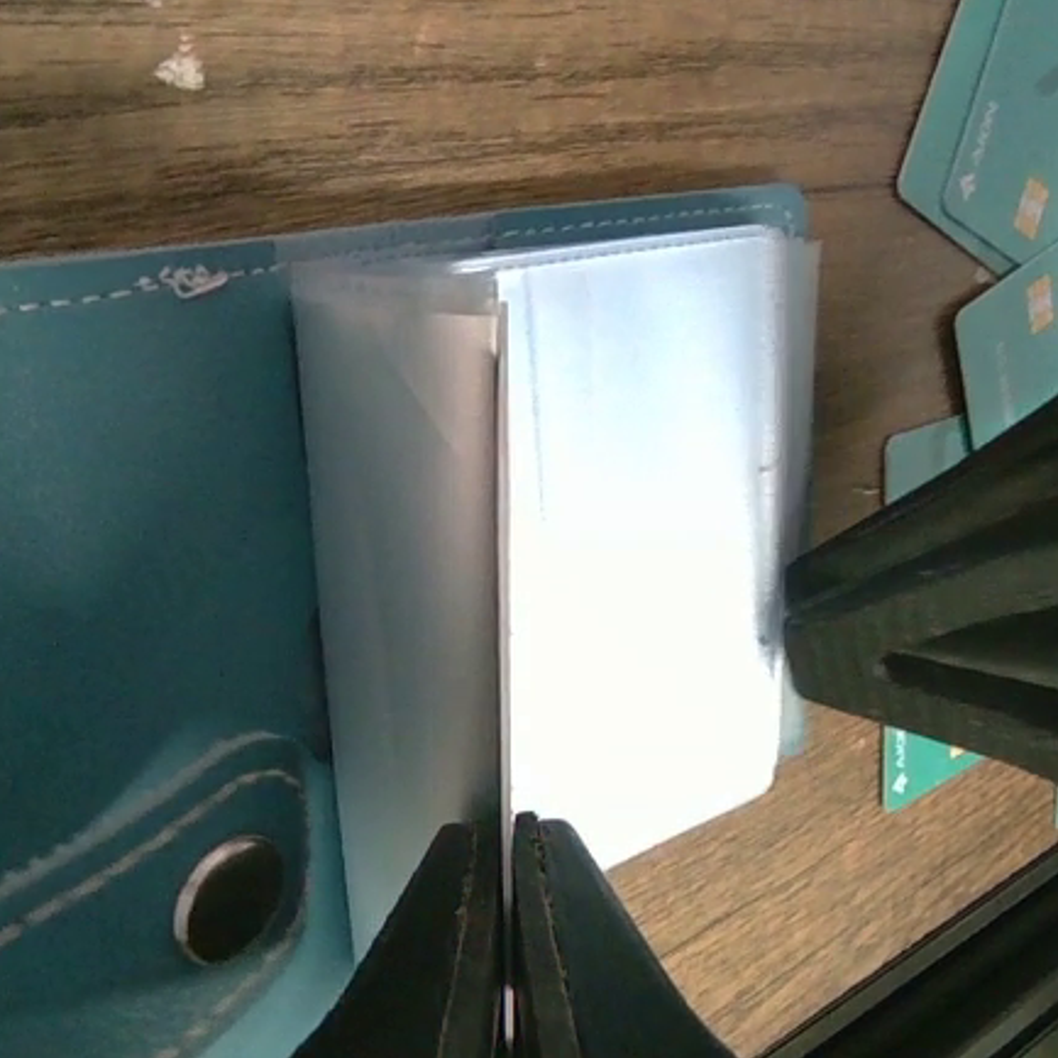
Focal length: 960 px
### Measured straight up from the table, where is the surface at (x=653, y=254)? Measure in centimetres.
1.7

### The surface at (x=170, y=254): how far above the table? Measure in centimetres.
0.0

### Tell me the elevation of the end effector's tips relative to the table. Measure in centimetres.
4.9

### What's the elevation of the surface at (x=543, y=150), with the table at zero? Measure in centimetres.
0.0

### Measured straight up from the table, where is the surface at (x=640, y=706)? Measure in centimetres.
1.8

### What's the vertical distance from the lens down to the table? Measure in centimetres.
12.1

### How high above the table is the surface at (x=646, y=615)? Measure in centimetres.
1.8

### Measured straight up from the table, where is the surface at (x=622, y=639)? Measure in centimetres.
1.8

